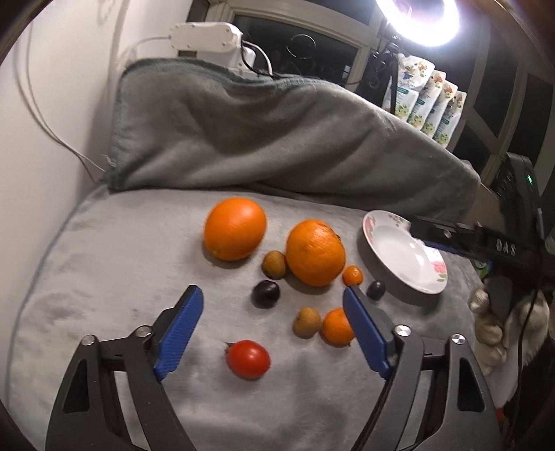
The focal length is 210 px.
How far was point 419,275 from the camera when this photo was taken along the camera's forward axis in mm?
281

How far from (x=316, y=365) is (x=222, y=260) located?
14.6 centimetres

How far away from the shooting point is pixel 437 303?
0.818ft

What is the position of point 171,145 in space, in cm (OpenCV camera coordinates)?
(-15.3, -12.6, 27.5)

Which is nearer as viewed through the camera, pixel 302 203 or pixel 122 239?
pixel 122 239

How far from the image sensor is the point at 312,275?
0.671 feet

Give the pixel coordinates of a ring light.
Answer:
(416,17)

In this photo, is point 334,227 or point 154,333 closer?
point 154,333

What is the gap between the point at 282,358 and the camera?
0.532 ft

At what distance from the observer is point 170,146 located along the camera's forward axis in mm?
275

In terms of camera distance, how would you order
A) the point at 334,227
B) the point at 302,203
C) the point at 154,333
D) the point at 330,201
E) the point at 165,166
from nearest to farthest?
1. the point at 154,333
2. the point at 165,166
3. the point at 334,227
4. the point at 302,203
5. the point at 330,201

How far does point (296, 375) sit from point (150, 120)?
1.176 feet

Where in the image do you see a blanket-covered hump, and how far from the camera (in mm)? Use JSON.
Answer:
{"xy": [277, 132], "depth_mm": 292}

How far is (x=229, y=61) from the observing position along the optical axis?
0.797 ft

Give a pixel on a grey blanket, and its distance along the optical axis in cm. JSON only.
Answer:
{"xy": [103, 277], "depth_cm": 16.4}

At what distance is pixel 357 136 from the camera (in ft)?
0.96

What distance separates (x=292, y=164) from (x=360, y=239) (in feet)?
0.52

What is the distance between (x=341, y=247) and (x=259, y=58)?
35.1 cm

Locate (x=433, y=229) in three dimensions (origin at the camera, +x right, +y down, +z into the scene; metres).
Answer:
(0.131, -0.001, 0.139)

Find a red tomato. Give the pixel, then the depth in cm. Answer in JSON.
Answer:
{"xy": [248, 359], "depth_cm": 13.5}

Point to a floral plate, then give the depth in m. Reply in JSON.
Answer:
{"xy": [433, 277], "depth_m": 0.269}

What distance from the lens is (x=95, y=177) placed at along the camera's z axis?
0.845 feet
